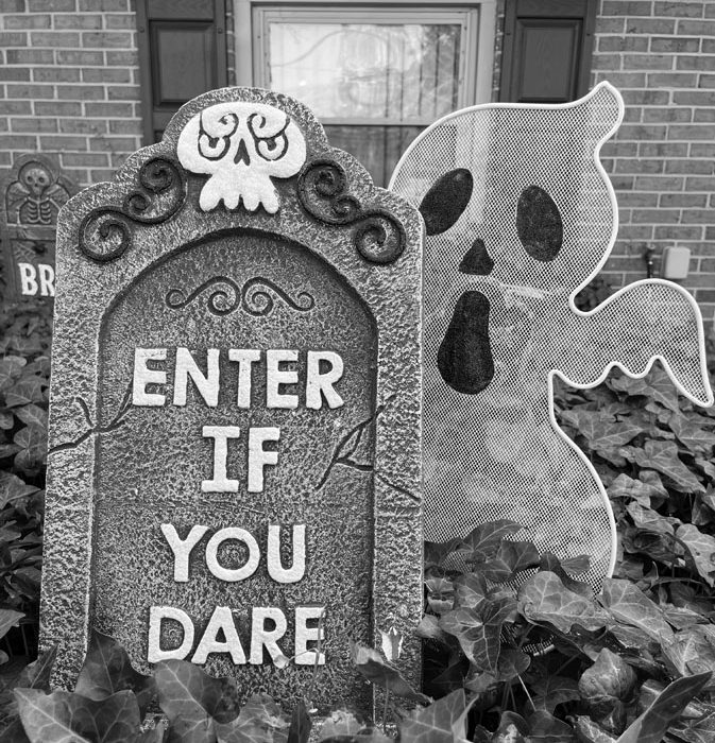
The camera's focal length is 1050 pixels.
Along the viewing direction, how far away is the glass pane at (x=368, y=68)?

435.4cm

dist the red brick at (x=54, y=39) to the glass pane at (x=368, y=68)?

125.0cm

